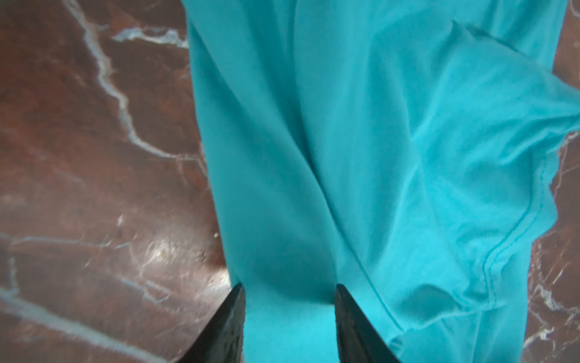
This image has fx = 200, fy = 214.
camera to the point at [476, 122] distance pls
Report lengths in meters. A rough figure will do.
0.11 m
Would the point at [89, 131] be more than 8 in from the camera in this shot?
no
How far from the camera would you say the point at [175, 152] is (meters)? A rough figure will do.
0.09 m
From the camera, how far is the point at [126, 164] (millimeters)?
89 mm
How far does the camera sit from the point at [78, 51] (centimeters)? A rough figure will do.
8 cm
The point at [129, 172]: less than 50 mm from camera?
no
